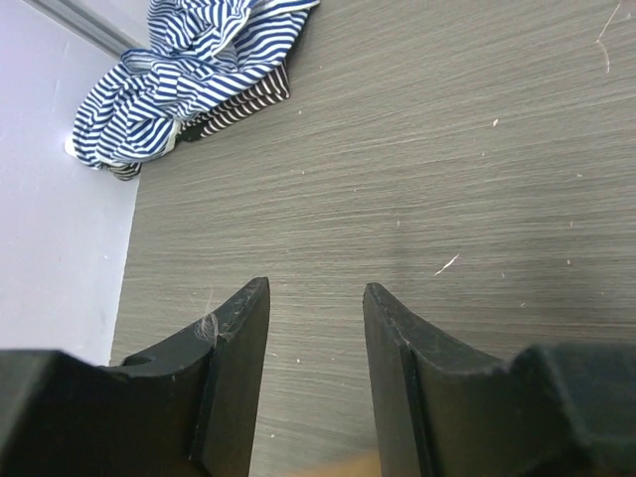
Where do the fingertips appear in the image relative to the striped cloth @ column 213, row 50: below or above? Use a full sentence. The fingertips appear below the striped cloth @ column 213, row 50 in the image.
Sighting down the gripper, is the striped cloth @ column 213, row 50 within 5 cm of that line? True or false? False
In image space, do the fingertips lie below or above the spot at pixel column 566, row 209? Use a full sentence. In the picture, the fingertips are below the spot at pixel column 566, row 209.
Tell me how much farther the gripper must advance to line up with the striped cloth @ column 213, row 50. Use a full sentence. Along the tool axis, the striped cloth @ column 213, row 50 sits beyond the tool tip by 337 mm.
